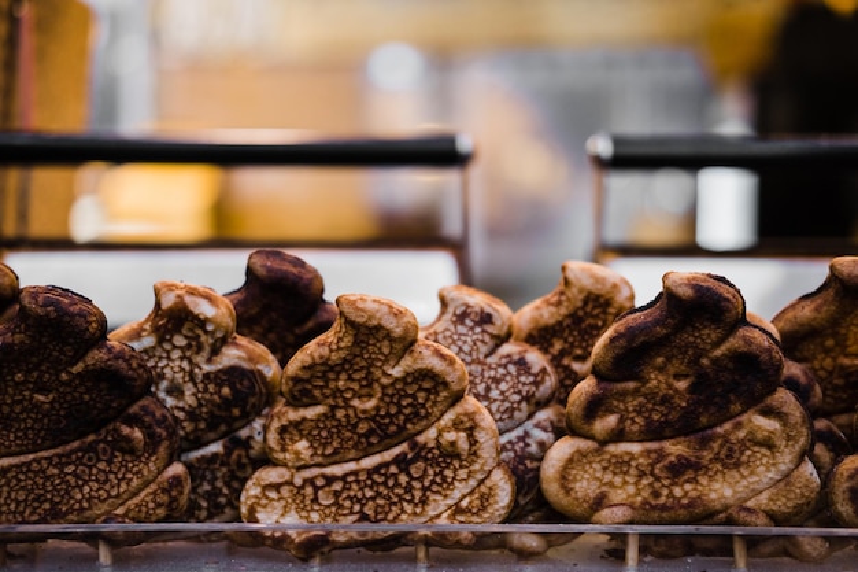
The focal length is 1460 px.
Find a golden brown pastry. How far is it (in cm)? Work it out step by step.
Pixel: (684, 419)
Edges: (542, 484), (780, 375)
Size in pixels = √((780 - 542)² + (484 - 375)²) = 262 px
Real size ≈ 9.3 cm
Distance = focal length · real size / size in pixels = 1460 · 9.3 / 262 = 51.8 cm
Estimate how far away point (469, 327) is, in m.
0.549
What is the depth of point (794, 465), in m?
0.518
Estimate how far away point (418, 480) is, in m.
0.523
